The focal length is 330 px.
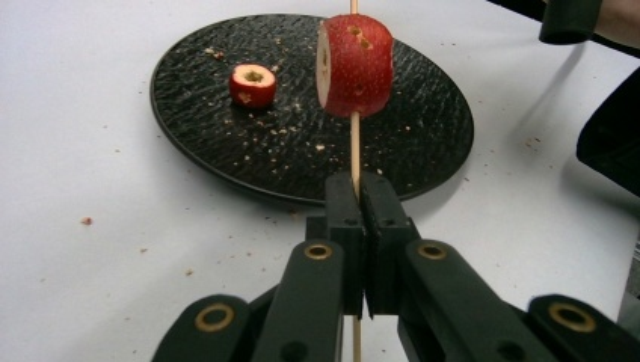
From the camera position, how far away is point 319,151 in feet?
0.631

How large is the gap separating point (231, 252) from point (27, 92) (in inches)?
6.93

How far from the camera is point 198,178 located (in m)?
0.180

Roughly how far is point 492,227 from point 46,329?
0.703 ft

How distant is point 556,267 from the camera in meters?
0.175

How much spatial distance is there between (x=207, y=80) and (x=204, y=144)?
69 millimetres

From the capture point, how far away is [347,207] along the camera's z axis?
8.7 centimetres

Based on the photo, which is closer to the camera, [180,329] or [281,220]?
[180,329]

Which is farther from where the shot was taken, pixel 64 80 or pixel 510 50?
pixel 510 50

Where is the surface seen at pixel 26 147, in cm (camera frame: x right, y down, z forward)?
(-16.0, -1.9, 17.7)

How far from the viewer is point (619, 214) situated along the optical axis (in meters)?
0.210

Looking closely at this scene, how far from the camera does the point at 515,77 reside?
32.1 centimetres

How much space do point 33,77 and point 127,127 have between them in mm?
83

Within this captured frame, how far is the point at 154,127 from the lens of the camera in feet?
0.659

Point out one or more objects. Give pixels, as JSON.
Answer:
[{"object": "red fruit chunk", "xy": [356, 64]}, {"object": "thin wooden skewer", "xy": [355, 142]}]

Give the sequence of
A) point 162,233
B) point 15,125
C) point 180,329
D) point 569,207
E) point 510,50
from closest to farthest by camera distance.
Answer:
point 180,329
point 162,233
point 15,125
point 569,207
point 510,50

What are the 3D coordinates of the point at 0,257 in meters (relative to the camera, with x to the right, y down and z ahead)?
(-0.134, 0.032, 0.137)

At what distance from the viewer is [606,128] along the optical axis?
207mm
